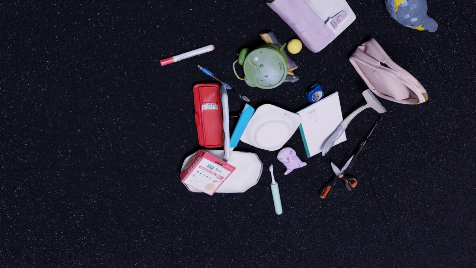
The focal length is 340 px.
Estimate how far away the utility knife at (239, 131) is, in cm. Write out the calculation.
Edge pixels: (252, 107), (228, 155)
Physical size across the view ≈ 16.0 cm
Size in pixels = √((252 - 228)² + (155 - 107)²) = 54 px
Distance = focal length · physical size / size in pixels = 340 · 16.0 / 54 = 100.7 cm
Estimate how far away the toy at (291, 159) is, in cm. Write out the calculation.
Edge pixels: (285, 147), (295, 168)
Physical size across the view ≈ 7.9 cm
Size in pixels = √((295 - 285)² + (168 - 147)²) = 23 px
Distance = focal length · physical size / size in pixels = 340 · 7.9 / 23 = 116.8 cm
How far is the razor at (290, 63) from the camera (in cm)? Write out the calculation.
Edge pixels: (268, 31), (294, 82)
Physical size across the view ≈ 15.6 cm
Size in pixels = √((294 - 268)² + (82 - 31)²) = 57 px
Distance = focal length · physical size / size in pixels = 340 · 15.6 / 57 = 93.1 cm
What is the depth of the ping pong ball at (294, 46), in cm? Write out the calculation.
Edge pixels: (294, 38), (294, 54)
Physical size across the view ≈ 4.3 cm
Size in pixels = 54 - 38 = 16 px
Distance = focal length · physical size / size in pixels = 340 · 4.3 / 16 = 91.4 cm
